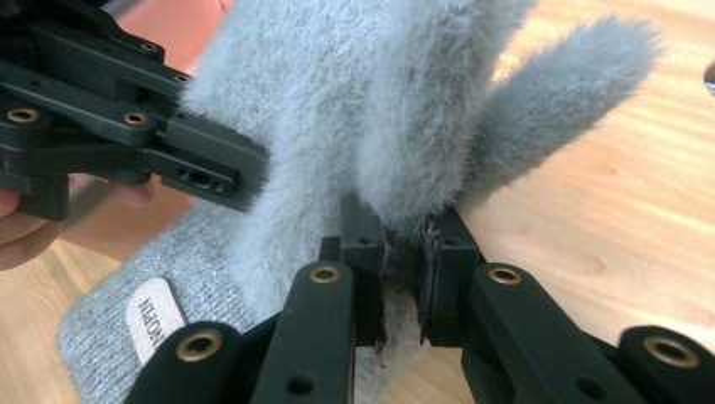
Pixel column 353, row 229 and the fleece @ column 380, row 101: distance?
roughly 2.9 centimeters
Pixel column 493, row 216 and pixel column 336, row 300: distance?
roughly 19.3 centimeters
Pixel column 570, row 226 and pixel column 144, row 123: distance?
roughly 22.2 centimeters
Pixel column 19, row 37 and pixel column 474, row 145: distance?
roughly 14.3 centimeters
